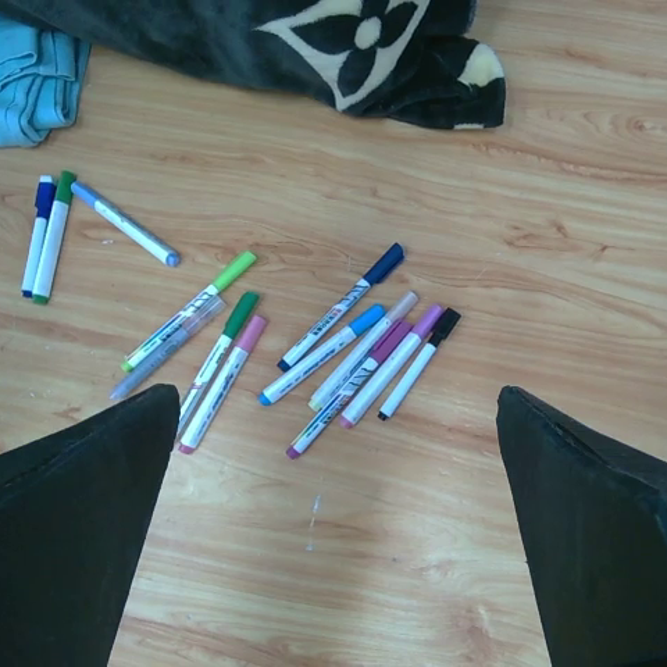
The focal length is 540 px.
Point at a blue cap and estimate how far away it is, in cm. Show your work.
Location: (395, 256)
Edge pixels: (368, 283), (401, 248)
Size in pixels = √((401 - 368)² + (283 - 248)²) = 48 px
True size ≈ 4.1 cm
Depth = focal length · true size / size in pixels = 540 · 4.1 / 48 = 46.1 cm
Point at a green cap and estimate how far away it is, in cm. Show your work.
Location: (246, 257)
Edge pixels: (217, 287), (251, 252)
Size in pixels = √((251 - 217)² + (287 - 252)²) = 49 px
True size ≈ 4.0 cm
Depth = focal length · true size / size in pixels = 540 · 4.0 / 49 = 44.1 cm
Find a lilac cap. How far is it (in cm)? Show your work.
Location: (256, 325)
Edge pixels: (243, 348), (260, 317)
Size in pixels = √((260 - 243)² + (348 - 317)²) = 35 px
True size ≈ 2.9 cm
Depth = focal length · true size / size in pixels = 540 · 2.9 / 35 = 44.7 cm
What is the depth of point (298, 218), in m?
0.470
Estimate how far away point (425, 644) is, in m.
0.390
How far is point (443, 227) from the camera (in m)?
0.463
